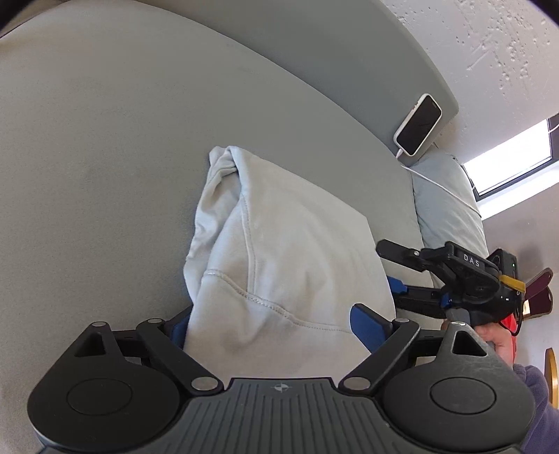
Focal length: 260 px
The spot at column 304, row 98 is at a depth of 36.2 cm.
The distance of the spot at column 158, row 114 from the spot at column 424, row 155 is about 66.9 cm.
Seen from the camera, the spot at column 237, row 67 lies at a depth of 28.5 cm.
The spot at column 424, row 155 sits 61.1 cm from the camera.
